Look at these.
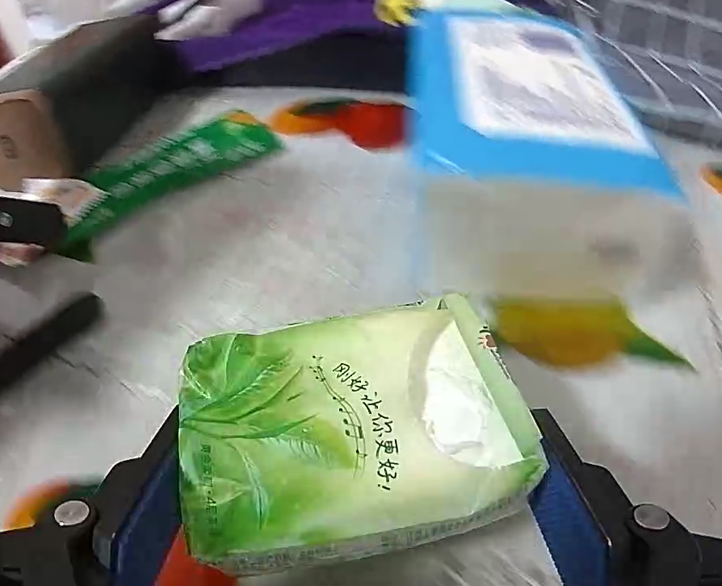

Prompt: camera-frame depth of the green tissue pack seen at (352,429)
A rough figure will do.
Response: 98 millimeters

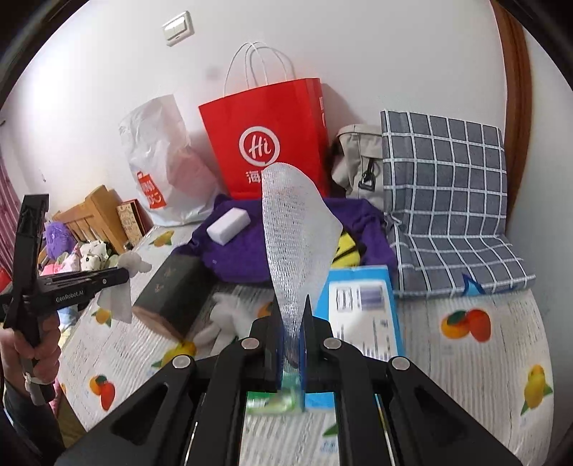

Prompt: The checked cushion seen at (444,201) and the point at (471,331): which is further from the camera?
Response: the checked cushion seen at (444,201)

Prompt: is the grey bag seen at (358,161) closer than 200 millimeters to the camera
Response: no

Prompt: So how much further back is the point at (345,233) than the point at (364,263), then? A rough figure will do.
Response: 63 millimeters

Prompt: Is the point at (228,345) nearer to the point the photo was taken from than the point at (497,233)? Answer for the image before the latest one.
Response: yes

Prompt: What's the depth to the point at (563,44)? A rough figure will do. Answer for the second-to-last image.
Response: 196 millimeters

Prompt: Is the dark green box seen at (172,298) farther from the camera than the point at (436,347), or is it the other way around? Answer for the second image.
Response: the dark green box seen at (172,298)

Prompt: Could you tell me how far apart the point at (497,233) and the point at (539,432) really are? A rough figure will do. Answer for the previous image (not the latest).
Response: 72 millimeters

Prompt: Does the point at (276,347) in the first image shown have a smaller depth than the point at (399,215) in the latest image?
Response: yes

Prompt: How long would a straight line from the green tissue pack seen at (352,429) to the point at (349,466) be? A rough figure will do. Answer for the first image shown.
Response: 8 millimeters

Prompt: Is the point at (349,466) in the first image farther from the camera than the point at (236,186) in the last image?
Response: no

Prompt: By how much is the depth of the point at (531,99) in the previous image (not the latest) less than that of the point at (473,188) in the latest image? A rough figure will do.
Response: 121 millimeters

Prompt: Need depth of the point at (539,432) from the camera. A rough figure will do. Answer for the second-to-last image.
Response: 96 millimeters

